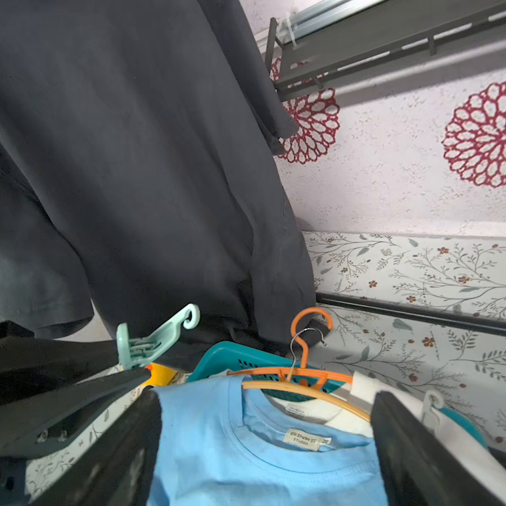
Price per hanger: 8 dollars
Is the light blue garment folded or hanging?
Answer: The light blue garment is hanging on a hanger.
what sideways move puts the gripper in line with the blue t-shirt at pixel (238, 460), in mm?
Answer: About 31 mm to the left, I think.
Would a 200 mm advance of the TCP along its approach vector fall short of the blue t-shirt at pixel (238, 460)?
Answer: No
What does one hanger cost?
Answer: One hanger costs 8 dollars.
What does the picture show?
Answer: It shows clothes and hangers close up, with a teal basket and a patterned wall behind them.
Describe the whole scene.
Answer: A light blue top on a hanger is at the bottom, between dark gripper fingers, and a large dark garment hangs at the upper left. Behind them are an orange hanger, a teal basket and a pale wall with red lacy round decorations and a floral-patterned section. A dark metal shelf is at the top right.
